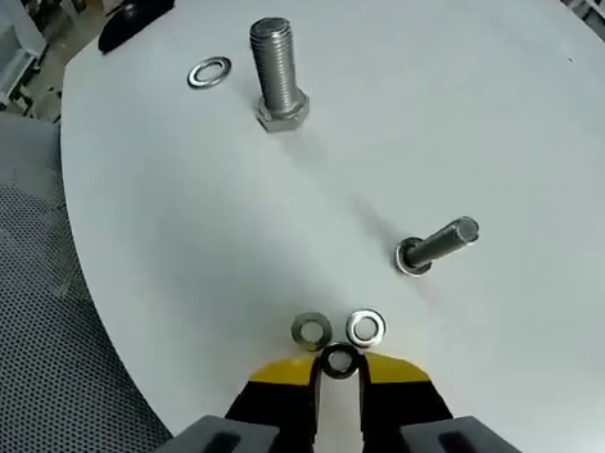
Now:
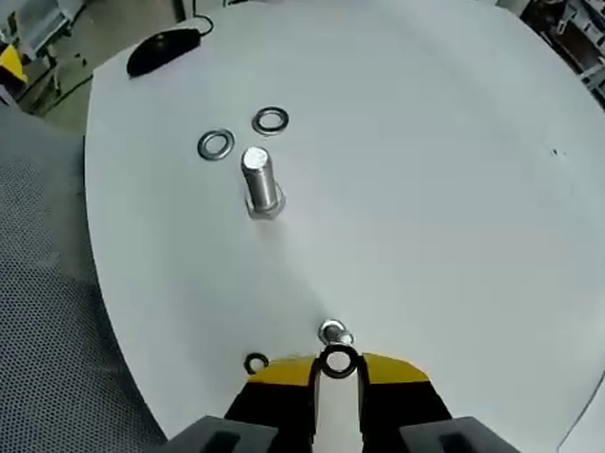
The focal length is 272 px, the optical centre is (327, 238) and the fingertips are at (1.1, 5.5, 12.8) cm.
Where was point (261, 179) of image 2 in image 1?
[278, 58]
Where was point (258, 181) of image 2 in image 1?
[274, 63]
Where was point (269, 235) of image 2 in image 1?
[291, 151]
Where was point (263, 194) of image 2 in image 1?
[281, 88]
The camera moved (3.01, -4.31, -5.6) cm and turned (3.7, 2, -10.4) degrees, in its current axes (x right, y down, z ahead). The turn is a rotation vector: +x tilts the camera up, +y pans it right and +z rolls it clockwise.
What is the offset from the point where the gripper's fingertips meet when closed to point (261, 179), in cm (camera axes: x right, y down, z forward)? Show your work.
Same point in image 1: (278, 58)
Lens distortion: too large to triangulate
Estimated depth ≈ 16.4 cm
Right of the camera ≈ -4.1 cm
Down from the camera ≈ -3.7 cm
Offset = (right, down, depth) − fingertips = (-4.1, -3.7, 16.4) − (1.1, 5.5, 12.8) = (-5.2, -9.2, 3.6) cm
If I closed now, would that point be between the fingertips? no
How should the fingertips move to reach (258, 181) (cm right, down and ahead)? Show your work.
Same point in image 1: (274, 63)
Lens distortion: too large to triangulate
Estimated depth ≈ 16.6 cm
Right of the camera ≈ -4.4 cm
Down from the camera ≈ -3.6 cm
Offset = (right, down, depth) − fingertips = (-4.4, -3.6, 16.6) − (1.1, 5.5, 12.8) = (-5.5, -9.1, 3.8) cm
If I closed now, would that point be between the fingertips? no
